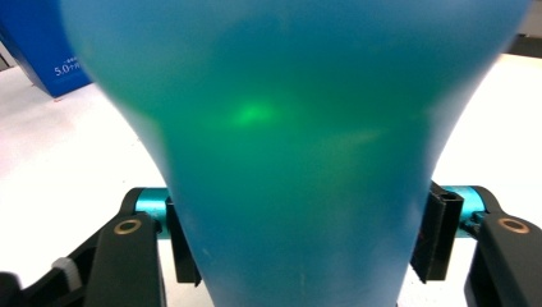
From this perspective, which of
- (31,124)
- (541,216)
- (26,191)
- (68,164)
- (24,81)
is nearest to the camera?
(541,216)

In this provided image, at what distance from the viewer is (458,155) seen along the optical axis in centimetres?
22.9

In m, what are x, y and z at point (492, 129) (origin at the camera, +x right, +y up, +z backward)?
(0.203, 0.021, -0.251)

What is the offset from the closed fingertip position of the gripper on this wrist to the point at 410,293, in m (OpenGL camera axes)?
(0.068, -0.071, -0.039)

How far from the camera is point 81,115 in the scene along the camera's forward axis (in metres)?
0.34

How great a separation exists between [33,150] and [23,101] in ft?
0.51

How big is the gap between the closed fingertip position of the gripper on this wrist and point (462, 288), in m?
0.12

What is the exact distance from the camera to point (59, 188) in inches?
9.47

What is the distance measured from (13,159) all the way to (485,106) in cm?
48.2

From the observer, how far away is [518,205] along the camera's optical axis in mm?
188

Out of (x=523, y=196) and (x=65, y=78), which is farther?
(x=65, y=78)

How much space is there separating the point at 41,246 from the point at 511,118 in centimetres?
40.9

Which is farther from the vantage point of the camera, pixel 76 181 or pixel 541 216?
pixel 76 181

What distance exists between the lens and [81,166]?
26.1cm

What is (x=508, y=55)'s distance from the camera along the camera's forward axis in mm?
367

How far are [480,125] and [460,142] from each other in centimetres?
3.7

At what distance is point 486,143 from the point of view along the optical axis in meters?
0.24

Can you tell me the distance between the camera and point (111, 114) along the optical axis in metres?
0.33

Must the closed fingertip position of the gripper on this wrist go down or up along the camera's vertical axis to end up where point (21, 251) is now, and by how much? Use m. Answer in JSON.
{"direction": "down", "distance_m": 0.062}

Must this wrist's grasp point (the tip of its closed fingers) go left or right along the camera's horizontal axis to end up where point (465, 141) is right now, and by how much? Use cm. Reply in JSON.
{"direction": "right", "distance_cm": 16.3}

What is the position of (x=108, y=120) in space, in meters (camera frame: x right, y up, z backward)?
(-0.190, 0.038, -0.323)

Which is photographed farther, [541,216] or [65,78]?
[65,78]

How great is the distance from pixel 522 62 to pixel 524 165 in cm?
21.6

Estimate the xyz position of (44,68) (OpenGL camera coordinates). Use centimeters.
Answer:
(-29.8, 11.1, -36.2)

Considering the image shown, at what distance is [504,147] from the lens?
23.2cm

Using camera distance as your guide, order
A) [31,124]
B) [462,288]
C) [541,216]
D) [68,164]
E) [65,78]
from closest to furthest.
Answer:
[462,288], [541,216], [68,164], [31,124], [65,78]

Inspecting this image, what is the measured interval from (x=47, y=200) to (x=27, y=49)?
0.762 feet
